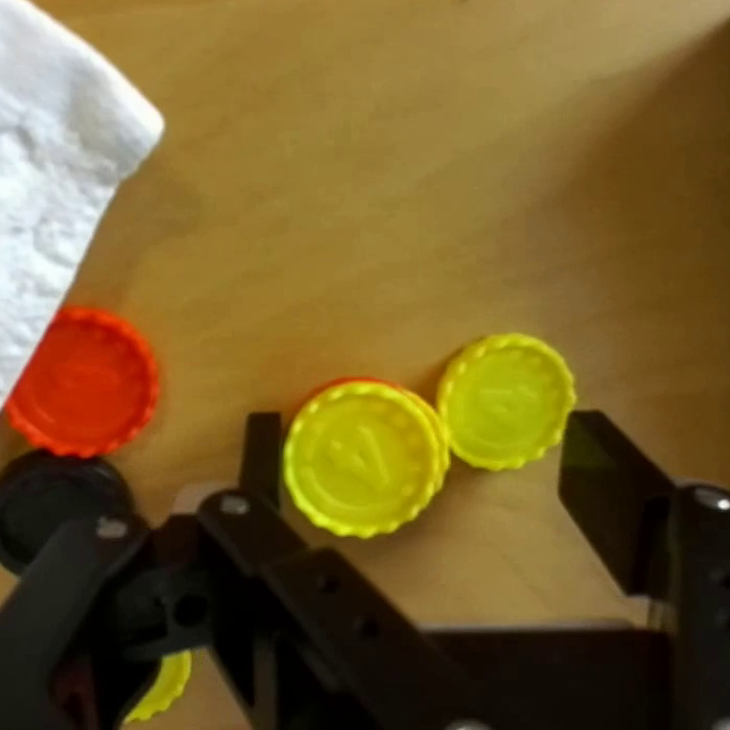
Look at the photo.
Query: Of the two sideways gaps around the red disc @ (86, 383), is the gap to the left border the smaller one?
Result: Yes.
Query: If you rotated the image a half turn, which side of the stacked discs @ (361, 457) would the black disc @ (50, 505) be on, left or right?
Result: Right.
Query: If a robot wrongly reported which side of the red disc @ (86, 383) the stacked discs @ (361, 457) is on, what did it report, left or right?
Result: Left.
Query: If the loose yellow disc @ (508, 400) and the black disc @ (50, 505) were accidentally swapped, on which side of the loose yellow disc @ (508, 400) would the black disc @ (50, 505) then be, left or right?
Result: Right.
